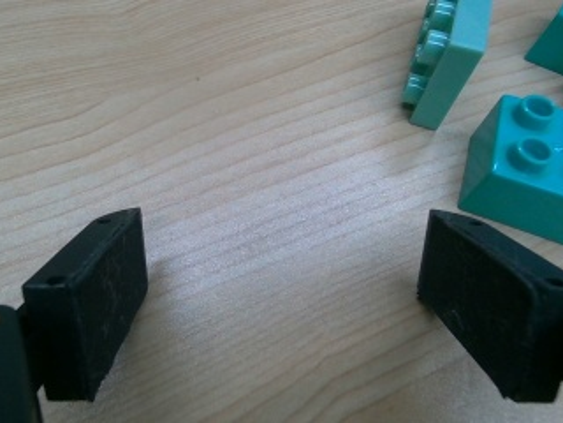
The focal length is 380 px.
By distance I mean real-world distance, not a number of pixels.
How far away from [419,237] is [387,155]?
0.030 metres

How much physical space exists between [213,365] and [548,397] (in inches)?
2.61

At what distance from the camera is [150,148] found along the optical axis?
123mm

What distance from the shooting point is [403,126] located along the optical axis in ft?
0.447

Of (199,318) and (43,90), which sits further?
(43,90)

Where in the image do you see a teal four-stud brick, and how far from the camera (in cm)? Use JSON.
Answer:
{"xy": [546, 166], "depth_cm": 10.5}

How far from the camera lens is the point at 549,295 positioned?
0.060m

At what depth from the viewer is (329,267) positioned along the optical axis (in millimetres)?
109

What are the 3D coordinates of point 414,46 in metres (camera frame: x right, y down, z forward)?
(0.053, -0.066, 0.158)

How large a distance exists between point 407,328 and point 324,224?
3.6cm

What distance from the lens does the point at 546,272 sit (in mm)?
64

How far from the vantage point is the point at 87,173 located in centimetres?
11.6

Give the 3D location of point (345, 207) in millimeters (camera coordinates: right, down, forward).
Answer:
(19, -1, 118)

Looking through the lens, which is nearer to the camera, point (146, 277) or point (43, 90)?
point (146, 277)

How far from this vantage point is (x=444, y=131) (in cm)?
13.6

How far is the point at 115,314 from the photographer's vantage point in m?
0.068

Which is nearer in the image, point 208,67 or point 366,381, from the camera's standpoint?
point 366,381
